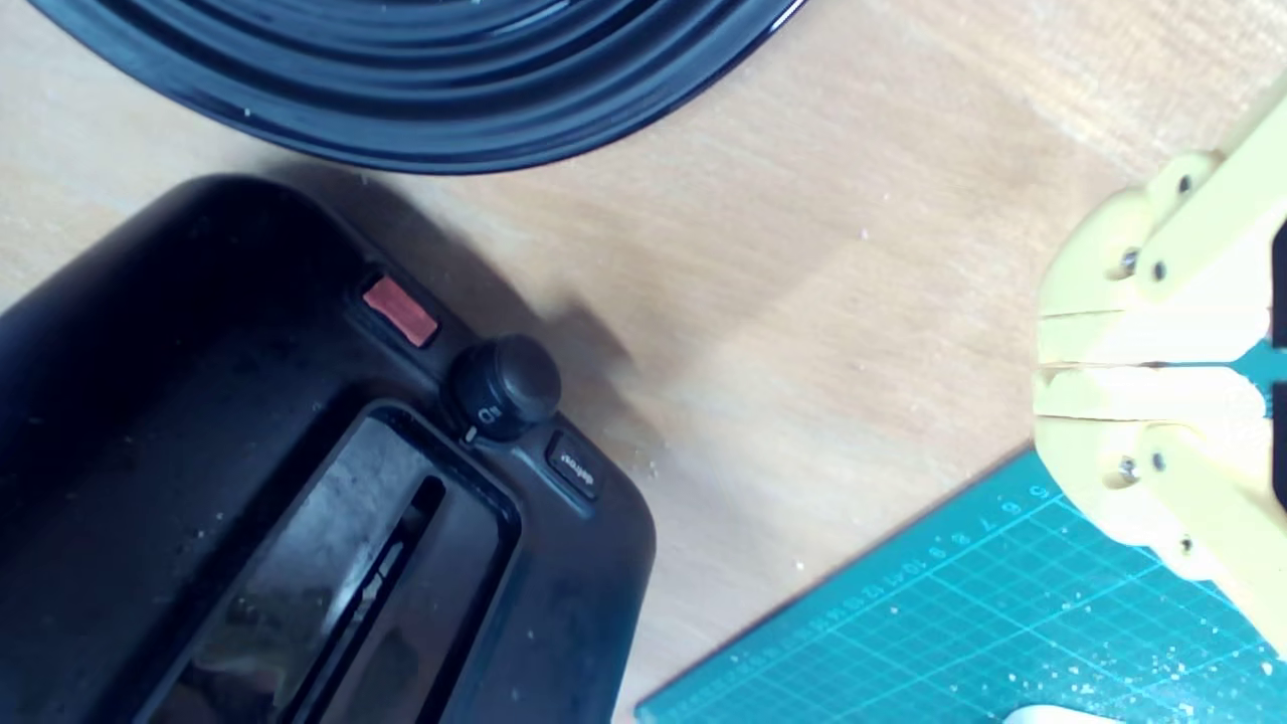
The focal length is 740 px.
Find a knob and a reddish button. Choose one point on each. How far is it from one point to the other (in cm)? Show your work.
Knob: pixel (503, 388), depth ~ 26.5 cm
Reddish button: pixel (400, 310), depth ~ 26.7 cm
Offset across the image ~ 4.6 cm
Depth offset = 26.7 - 26.5 = 0.2 cm
Distance = sqrt(offset across the image**2 + depth offset**2) = sqrt(4.6**2 + 0.2**2) = 4.6 cm
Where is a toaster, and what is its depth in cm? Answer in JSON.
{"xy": [150, 302], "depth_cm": 21.5}
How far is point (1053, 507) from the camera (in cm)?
31.8
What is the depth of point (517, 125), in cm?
24.3
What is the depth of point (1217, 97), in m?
0.208
